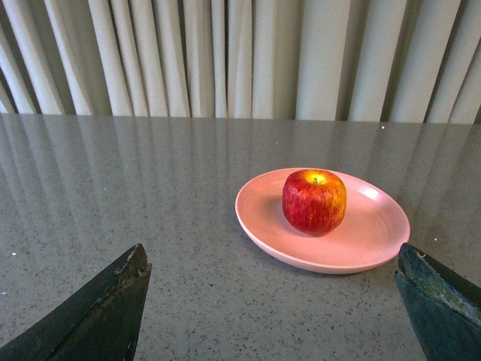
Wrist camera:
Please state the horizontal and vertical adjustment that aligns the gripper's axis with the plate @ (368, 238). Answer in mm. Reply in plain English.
Aligning the claw with the plate @ (368, 238) in the gripper's frame takes 135 mm to the right and 150 mm down.

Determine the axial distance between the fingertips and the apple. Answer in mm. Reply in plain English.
The fingertips would come level with the apple after a forward move of 179 mm.

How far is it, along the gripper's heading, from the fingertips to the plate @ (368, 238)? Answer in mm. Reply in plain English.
The approach-axis offset between the TCP and the plate is 182 mm.

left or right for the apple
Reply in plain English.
Relative to my fingers, the apple is on my right.

